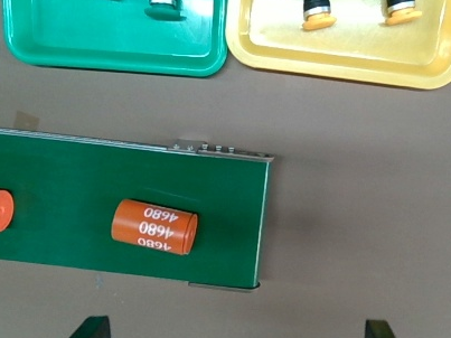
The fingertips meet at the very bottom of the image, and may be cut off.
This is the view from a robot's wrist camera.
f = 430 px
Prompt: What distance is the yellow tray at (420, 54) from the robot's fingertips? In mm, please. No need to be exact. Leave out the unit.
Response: 431

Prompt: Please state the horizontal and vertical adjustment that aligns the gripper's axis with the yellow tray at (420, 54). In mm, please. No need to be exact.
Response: 188 to the right and 157 up

